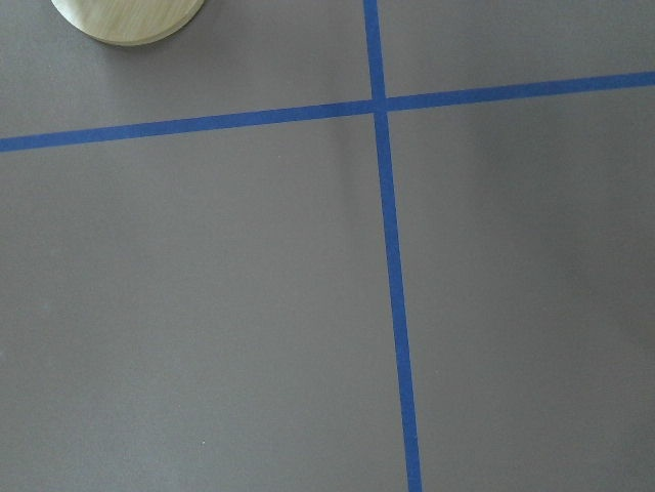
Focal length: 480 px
<question>Tell me the distance from the viewpoint to the spot at pixel (316, 201). (Unit: m)</question>
<answer>0.345</answer>
<question>Roughly how far is the spot at pixel (419, 181) from the spot at pixel (401, 52) in the actual scene? (Unit: m)</question>
<answer>0.093</answer>
<question>Depth estimate for the spot at pixel (340, 362), please. (Unit: m)</question>
<answer>0.347</answer>
